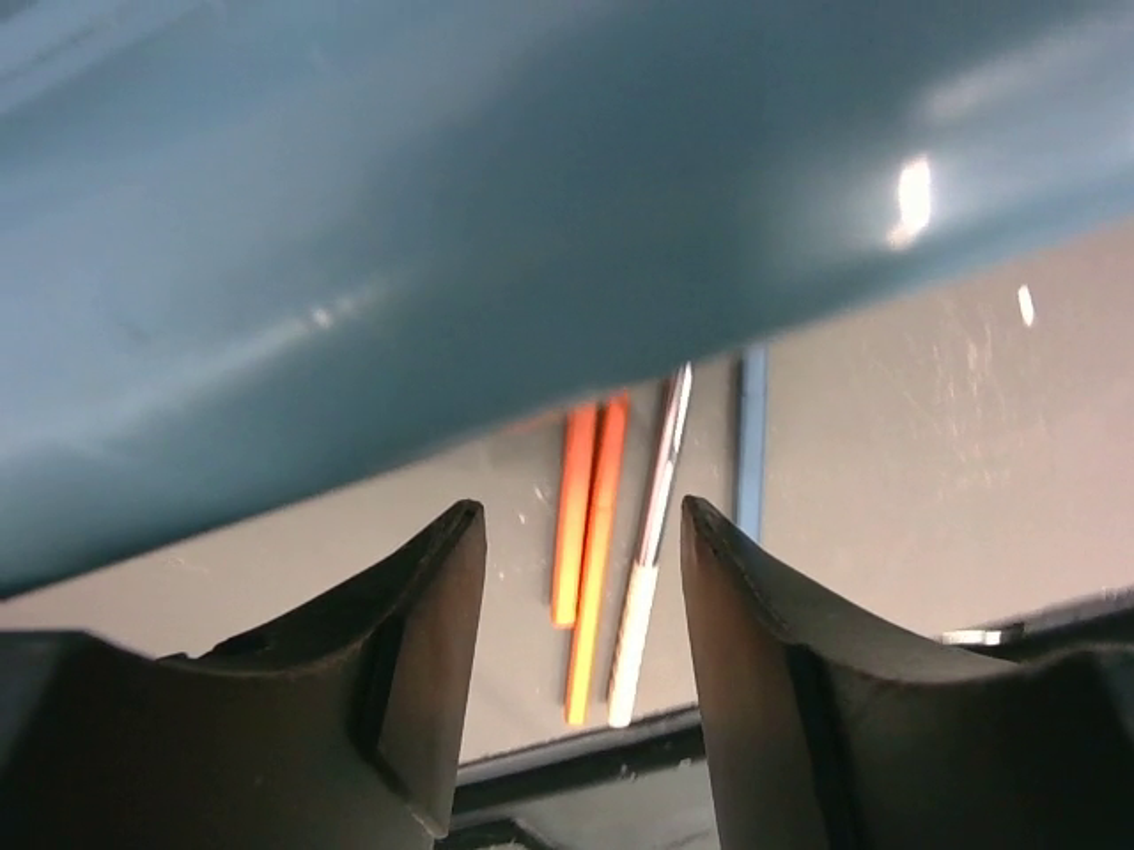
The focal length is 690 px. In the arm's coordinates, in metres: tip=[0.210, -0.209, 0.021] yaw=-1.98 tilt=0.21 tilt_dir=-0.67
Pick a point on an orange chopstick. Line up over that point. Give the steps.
Orange chopstick: pixel (612, 432)
Spot straight below the gripper: (578, 476)
Error right in the picture ≈ 0.007 m
Error up in the picture ≈ 0.013 m
Picture right, in the arm's axes = (cos(yaw), sin(yaw)) = (cos(-1.98), sin(-1.98)) = (-0.398, -0.917)
Picture up, in the arm's axes = (-sin(yaw), cos(yaw)) = (0.917, -0.398)
Move = error right * picture right + error up * picture up = 0.007 * (-0.398, -0.917) + 0.013 * (0.917, -0.398) = (0.009, -0.012) m
Goal = tip + move = (0.210, -0.209) + (0.009, -0.012) = (0.219, -0.221) m
Length of the move = sqrt(0.009^2 + (-0.012)^2) = 0.015 m
Lined up before the move (within 0.02 m)? 0.015 < 0.02, so yes
